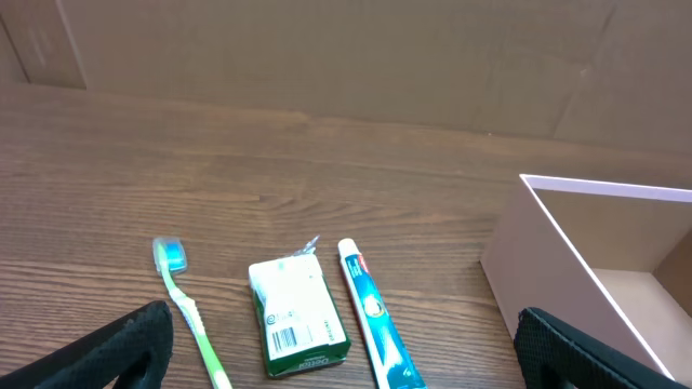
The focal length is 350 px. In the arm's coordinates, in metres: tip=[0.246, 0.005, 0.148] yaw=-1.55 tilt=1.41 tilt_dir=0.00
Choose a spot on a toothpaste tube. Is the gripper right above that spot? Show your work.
Toothpaste tube: at (390, 369)
Where the gripper would land: below the picture
Gap right in the picture ≈ 0.048 m
Gap up in the picture ≈ 0.069 m
Picture right, in the arm's axes = (cos(yaw), sin(yaw)) = (cos(-1.55), sin(-1.55)) = (0.021, -1.000)
Picture up, in the arm's axes = (-sin(yaw), cos(yaw)) = (1.000, 0.021)
Move = gap right × picture right + gap up × picture up = 0.048 × (0.021, -1.000) + 0.069 × (1.000, 0.021) = (0.070, -0.047) m
Target = tip + move = (0.246, 0.005) + (0.070, -0.047) = (0.316, -0.042) m
Length of the move = √(0.070² + (-0.047)²) = 0.084 m
Lined up (within 0.02 m)? 0.084 ≥ 0.02, so no
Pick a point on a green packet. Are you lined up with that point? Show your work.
Green packet: at (306, 341)
Where the gripper would land: below the picture
Gap right in the picture ≈ -0.010 m
Gap up in the picture ≈ 0.074 m
Picture right, in the arm's axes = (cos(yaw), sin(yaw)) = (cos(-1.55), sin(-1.55)) = (0.021, -1.000)
Picture up, in the arm's axes = (-sin(yaw), cos(yaw)) = (1.000, 0.021)
Move = gap right × picture right + gap up × picture up = -0.010 × (0.021, -1.000) + 0.074 × (1.000, 0.021) = (0.074, 0.012) m
Target = tip + move = (0.246, 0.005) + (0.074, 0.012) = (0.320, 0.017) m
Length of the move = √(0.074² + 0.012²) = 0.075 m
Lined up (within 0.02 m)? 0.075 ≥ 0.02, so no
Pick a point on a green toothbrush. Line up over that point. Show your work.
Green toothbrush: at (169, 253)
Where the gripper would land: below the picture
Gap right in the picture ≈ -0.137 m
Gap up in the picture ≈ 0.159 m
Picture right, in the arm's axes = (cos(yaw), sin(yaw)) = (cos(-1.55), sin(-1.55)) = (0.021, -1.000)
Picture up, in the arm's axes = (-sin(yaw), cos(yaw)) = (1.000, 0.021)
Move = gap right × picture right + gap up × picture up = -0.137 × (0.021, -1.000) + 0.159 × (1.000, 0.021) = (0.156, 0.140) m
Target = tip + move = (0.246, 0.005) + (0.156, 0.140) = (0.402, 0.145) m
Length of the move = √(0.156² + 0.140²) = 0.210 m
Lined up to begin with (within 0.02 m)? 0.210 ≥ 0.02, so no
